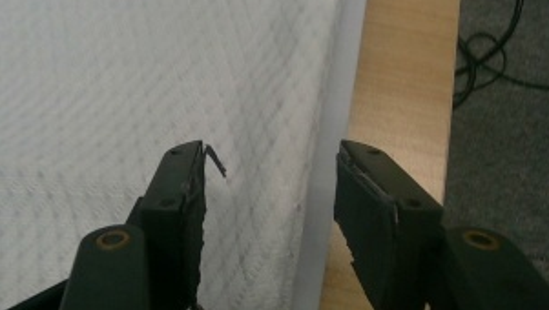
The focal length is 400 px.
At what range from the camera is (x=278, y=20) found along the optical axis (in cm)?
16.0

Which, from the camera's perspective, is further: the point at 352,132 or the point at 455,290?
the point at 352,132

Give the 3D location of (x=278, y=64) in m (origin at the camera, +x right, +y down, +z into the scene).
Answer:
(0.001, -0.035, 0.154)

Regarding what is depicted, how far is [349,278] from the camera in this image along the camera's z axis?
0.143m

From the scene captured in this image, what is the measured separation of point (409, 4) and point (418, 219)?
0.127 m

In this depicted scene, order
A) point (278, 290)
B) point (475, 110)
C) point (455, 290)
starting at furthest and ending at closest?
point (475, 110) > point (278, 290) > point (455, 290)

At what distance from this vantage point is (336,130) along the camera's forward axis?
5.63 inches

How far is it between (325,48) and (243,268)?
8.7 centimetres

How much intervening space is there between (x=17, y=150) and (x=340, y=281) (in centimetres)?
12.9

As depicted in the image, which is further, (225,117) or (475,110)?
(475,110)

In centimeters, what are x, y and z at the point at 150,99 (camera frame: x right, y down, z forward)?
(-4.9, -2.2, 15.1)

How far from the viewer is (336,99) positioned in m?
0.148

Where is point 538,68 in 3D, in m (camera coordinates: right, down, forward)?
(0.531, -0.175, 0.846)

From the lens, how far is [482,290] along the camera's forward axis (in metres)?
0.060

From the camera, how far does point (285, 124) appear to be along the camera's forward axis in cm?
14.5

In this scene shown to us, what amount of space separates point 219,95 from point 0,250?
0.320ft

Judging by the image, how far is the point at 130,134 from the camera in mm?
146

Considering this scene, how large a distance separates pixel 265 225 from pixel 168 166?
5.7 centimetres

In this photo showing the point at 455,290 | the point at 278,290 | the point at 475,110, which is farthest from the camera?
the point at 475,110

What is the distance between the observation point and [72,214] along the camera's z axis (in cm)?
13.7

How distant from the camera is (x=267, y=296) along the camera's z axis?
0.130 meters

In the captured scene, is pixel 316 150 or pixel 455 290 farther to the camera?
pixel 316 150

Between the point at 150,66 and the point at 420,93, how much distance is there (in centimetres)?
10.8
